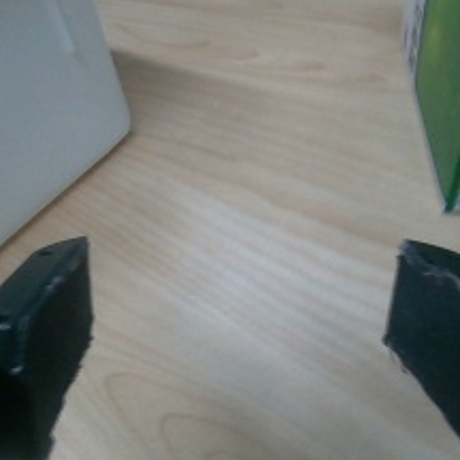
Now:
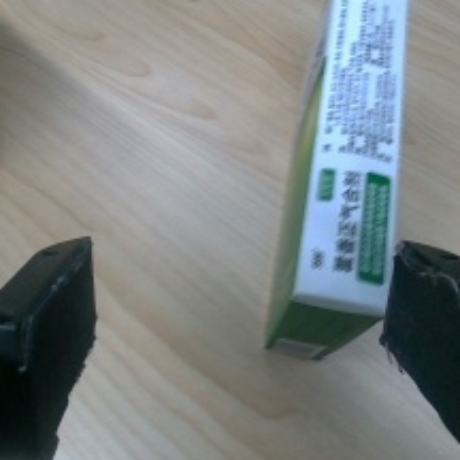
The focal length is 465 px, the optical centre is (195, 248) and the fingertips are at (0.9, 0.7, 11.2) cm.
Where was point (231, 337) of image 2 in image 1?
[404, 211]
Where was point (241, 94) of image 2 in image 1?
[344, 49]
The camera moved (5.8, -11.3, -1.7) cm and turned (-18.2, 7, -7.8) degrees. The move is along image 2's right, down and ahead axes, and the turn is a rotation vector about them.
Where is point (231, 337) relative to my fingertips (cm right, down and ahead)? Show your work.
Match in image 1: (404, 211)
Lens distortion: small
Corrected for the turn = (404, 211) rotated by (18.2, -7, 7.8) degrees = (364, 86)
Disparity in y = 86 - 337 = -251 px
Pixels from centre = 86 - 248 = -162 px
Depth = (focal length * move down - pixels from centre * move ahead) / disparity = (465 * (-11.3) - (-162) * (-1.7)) / (-251) = (-5254.5 - 275.4) / (-251) = -5529.9 / (-251) = 22.0 cm
Right of the camera = (x - centre x) * depth / focal length = (231 - 195) * 22.0 / 465 = 1.7 cm
Down from the camera = (y - centre y) * depth / focal length = (337 - 248) * 22.0 / 465 = 4.2 cm
From the fingertips = (right, down, depth) - fingertips = (1.7, 4.2, 22.0) - (0.9, 0.7, 11.2) = (0.8, 3.5, 10.8) cm
Between the fingers? no
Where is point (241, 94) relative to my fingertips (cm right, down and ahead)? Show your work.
Match in image 1: (344, 49)
Lens distortion: small
Corrected for the turn = (344, 49) rotated by (18.2, -7, 7.8) degrees = (348, -123)
Disparity in y = -123 - 94 = -217 px
Pixels from centre = -123 - 248 = -371 px
Depth = (focal length * move down - pixels from centre * move ahead) / disparity = (465 * (-11.3) - (-371) * (-1.7)) / (-217) = (-5254.5 - 630.7) / (-217) = -5885.2 / (-217) = 27.1 cm
Right of the camera = (x - centre x) * depth / focal length = (241 - 195) * 27.1 / 465 = 2.7 cm
Down from the camera = (y - centre y) * depth / focal length = (94 - 248) * 27.1 / 465 = -9.0 cm
From the fingertips = (right, down, depth) - fingertips = (2.7, -9.0, 27.1) - (0.9, 0.7, 11.2) = (1.8, -9.7, 15.9) cm
Between the fingers? no
